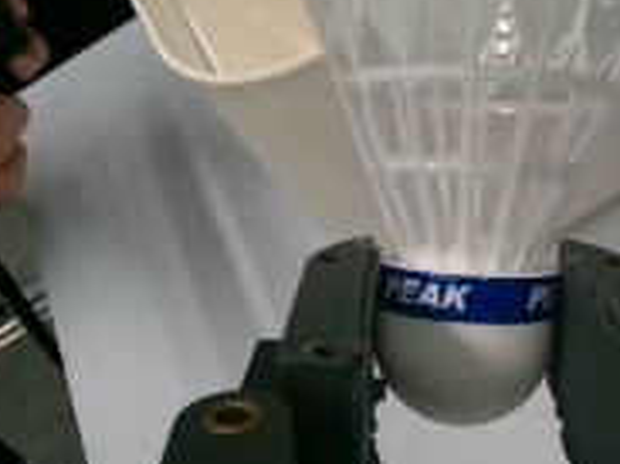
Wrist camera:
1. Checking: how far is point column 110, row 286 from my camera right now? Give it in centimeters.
37.0 cm
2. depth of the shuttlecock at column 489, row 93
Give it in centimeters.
7.1 cm
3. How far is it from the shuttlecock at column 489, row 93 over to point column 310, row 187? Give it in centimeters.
14.6 cm
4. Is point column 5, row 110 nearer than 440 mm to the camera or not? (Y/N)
Y
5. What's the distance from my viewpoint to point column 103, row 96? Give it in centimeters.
44.7 cm
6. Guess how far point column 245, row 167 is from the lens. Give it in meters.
0.373 m
